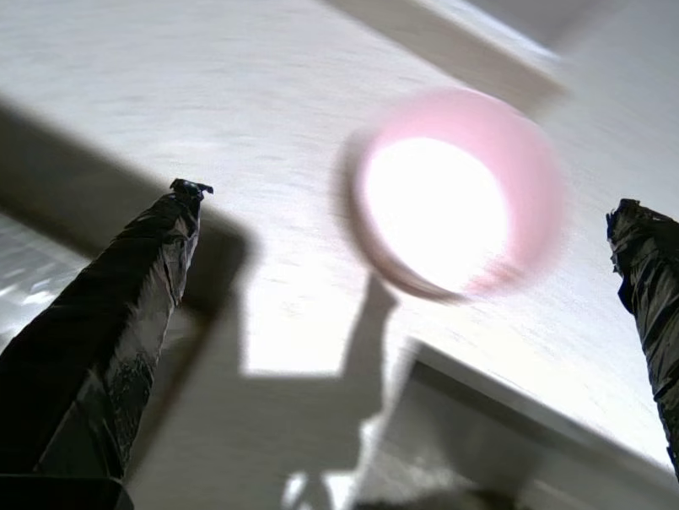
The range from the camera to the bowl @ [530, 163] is 14.8 in.
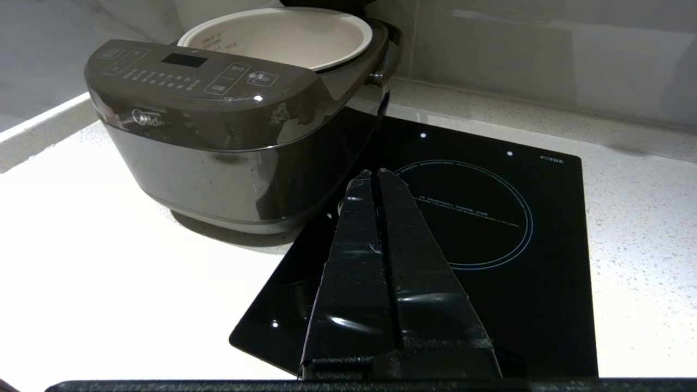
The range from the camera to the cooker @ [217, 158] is 12.1 in.
